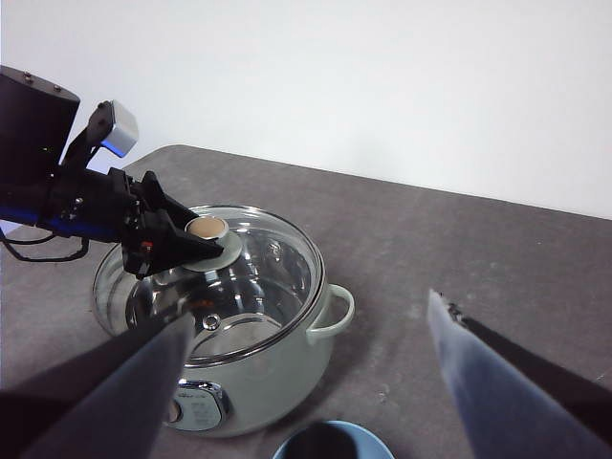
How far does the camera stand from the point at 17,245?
78.7 cm

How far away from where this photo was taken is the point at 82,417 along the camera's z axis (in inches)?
2.98

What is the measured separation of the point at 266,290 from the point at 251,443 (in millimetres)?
182

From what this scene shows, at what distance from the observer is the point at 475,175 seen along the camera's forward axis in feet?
2.576

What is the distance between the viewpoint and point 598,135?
2.165 ft

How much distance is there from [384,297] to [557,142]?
380 mm

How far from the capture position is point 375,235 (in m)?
0.732

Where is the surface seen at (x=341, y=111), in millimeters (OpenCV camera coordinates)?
(55, -227, 838)

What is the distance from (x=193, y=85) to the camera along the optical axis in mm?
960

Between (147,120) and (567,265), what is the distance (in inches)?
37.89

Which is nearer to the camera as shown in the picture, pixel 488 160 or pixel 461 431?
pixel 461 431

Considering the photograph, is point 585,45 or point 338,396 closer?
point 338,396

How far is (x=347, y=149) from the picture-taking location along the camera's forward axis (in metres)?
0.881

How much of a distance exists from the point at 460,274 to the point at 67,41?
103.8cm

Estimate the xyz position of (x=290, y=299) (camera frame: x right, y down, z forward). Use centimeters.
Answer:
(-3.0, 9.1, 54.9)

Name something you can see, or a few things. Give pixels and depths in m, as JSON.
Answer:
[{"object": "steamer", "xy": [273, 369], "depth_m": 0.408}]

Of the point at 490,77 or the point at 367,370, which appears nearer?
the point at 367,370

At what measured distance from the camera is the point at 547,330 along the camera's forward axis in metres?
0.542
